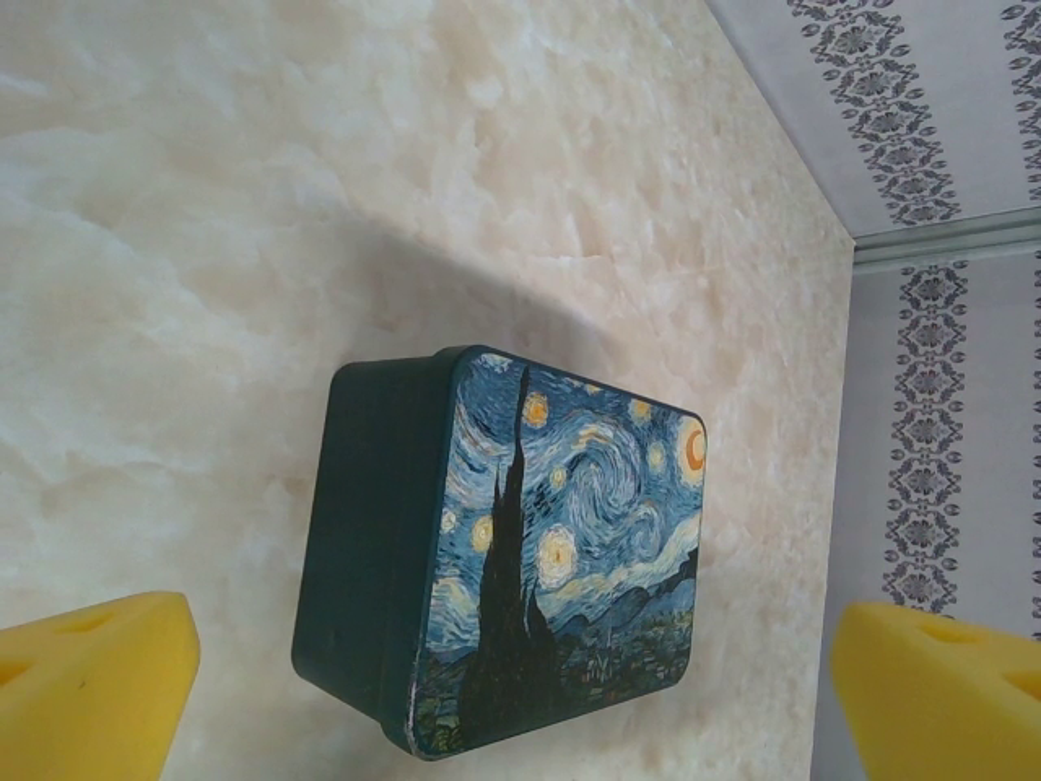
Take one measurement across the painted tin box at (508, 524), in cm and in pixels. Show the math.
True size ≈ 12.7 cm
Edges: (476, 746), (532, 363)
Size in the image = √((532 − 476)² + (746 − 363)²) = 387 px
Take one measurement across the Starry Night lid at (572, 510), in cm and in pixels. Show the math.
True size ≈ 12.6 cm
Edges: (542, 724), (591, 383)
Size in the image = √((591 − 542)² + (724 − 383)²) = 345 px
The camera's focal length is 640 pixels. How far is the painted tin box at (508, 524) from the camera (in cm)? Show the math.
Distance from the camera = focal length × true size ÷ size in the image = 640 × 12.7 ÷ 387 = 21.0 cm
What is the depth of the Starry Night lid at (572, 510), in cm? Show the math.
Distance from the camera = focal length × true size ÷ size in the image = 640 × 12.6 ÷ 345 = 23.4 cm
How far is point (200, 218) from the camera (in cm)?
21.6
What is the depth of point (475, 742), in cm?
20.4
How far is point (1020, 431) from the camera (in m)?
0.682
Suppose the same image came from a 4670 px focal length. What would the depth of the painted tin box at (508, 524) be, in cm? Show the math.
Distance from the camera = focal length × true size ÷ size in the image = 4670 × 12.7 ÷ 387 = 153.3 cm
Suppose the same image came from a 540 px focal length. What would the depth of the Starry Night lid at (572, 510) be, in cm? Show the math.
Distance from the camera = focal length × true size ÷ size in the image = 540 × 12.6 ÷ 345 = 19.7 cm
